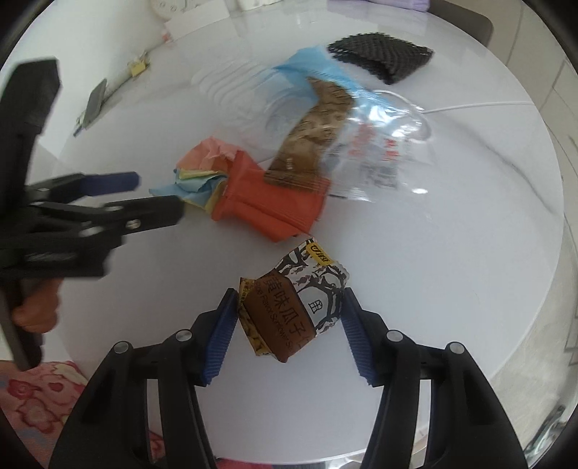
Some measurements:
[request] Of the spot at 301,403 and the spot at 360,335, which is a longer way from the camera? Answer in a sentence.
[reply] Depth comparison of the spot at 301,403 and the spot at 360,335: the farther is the spot at 301,403.
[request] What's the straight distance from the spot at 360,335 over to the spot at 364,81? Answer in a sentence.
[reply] The straight-line distance between the spot at 360,335 and the spot at 364,81 is 25.0 centimeters.
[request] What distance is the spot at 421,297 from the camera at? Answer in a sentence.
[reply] From the look of it, the spot at 421,297 is 12.5 centimeters from the camera.
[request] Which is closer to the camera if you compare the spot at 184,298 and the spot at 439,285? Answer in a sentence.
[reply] Measured from the camera, the closer of the spot at 184,298 and the spot at 439,285 is the spot at 439,285.
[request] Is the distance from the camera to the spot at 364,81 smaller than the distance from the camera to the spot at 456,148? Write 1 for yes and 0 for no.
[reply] 0
